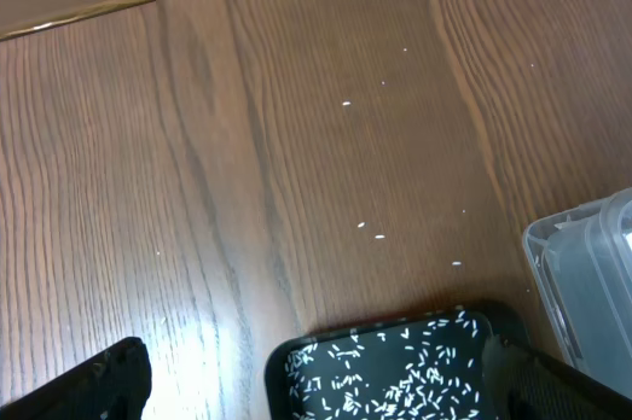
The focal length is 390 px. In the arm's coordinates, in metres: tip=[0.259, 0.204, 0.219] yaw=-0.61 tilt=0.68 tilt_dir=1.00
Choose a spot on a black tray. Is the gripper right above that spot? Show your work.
Black tray: at (378, 360)
Going straight down, the gripper lands at: (319, 320)
Gap right in the picture: about 0.047 m
Gap up in the picture: about -0.029 m
Picture right, in the arm's axes = (cos(yaw), sin(yaw)) = (cos(-0.61), sin(-0.61)) = (0.820, -0.573)
Picture up, in the arm's axes = (-sin(yaw), cos(yaw)) = (0.573, 0.820)
Move = gap right * picture right + gap up * picture up = 0.047 * (0.820, -0.573) + (-0.029) * (0.573, 0.820) = (0.022, -0.051) m
Target = tip + move = (0.259, 0.204) + (0.022, -0.051) = (0.281, 0.153) m
Distance to move = sqrt(0.022^2 + (-0.051)^2) = 0.056 m
Lined up (within 0.02 m)? 0.056 >= 0.02, so no
